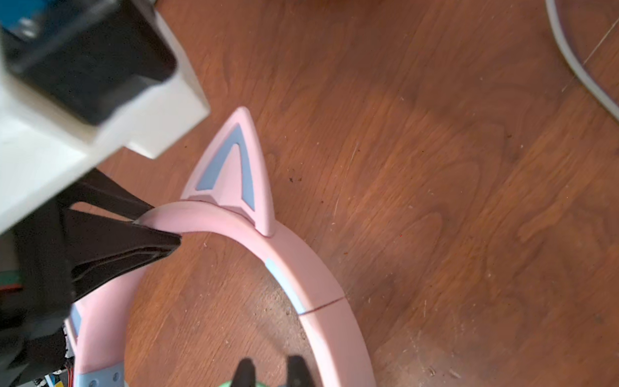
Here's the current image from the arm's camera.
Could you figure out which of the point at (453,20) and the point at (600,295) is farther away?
My answer is the point at (453,20).
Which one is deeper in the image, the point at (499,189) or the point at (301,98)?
Probably the point at (301,98).
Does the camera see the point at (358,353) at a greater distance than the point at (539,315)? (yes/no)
No
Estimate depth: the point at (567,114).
I'd estimate 0.213 m.
